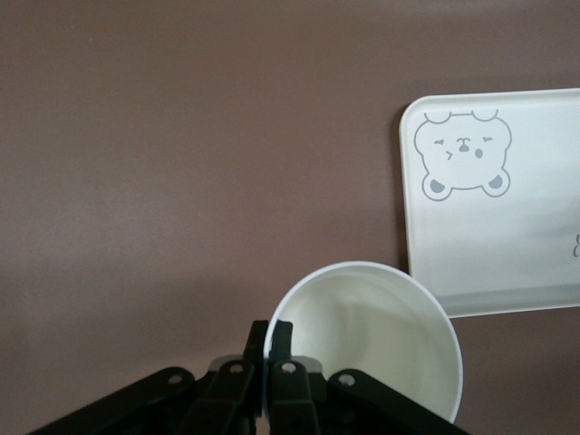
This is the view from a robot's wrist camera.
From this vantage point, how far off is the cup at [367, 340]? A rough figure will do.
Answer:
0.20 meters
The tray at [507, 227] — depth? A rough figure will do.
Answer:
0.36 meters
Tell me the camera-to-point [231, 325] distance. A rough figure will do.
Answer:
0.35 meters
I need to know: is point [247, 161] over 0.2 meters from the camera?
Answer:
yes
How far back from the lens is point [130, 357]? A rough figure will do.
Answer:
0.34 meters
